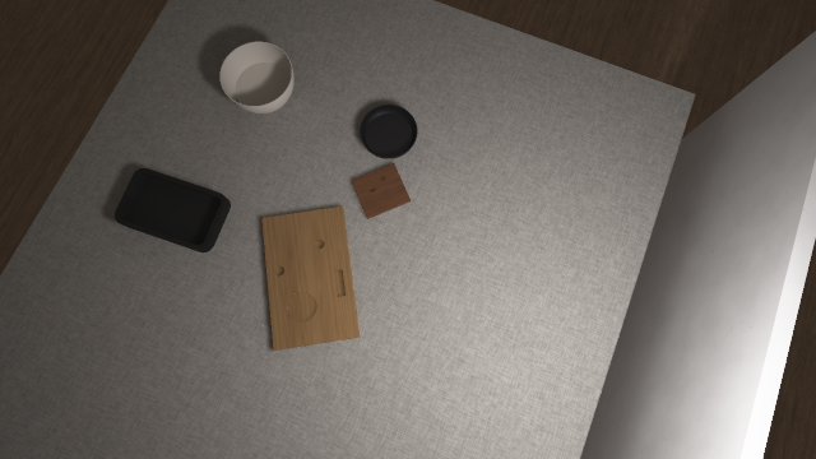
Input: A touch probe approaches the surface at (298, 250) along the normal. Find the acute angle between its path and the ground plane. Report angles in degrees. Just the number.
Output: 90
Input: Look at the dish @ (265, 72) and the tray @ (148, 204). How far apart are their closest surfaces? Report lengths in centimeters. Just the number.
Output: 14.3
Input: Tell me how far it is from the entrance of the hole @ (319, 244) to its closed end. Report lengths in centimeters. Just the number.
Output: 0.6
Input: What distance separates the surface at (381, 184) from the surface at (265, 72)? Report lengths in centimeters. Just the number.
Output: 28.9
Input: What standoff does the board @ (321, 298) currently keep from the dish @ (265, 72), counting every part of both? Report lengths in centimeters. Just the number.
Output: 17.6
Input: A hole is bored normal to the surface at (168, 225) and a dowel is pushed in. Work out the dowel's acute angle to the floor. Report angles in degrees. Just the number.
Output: 90
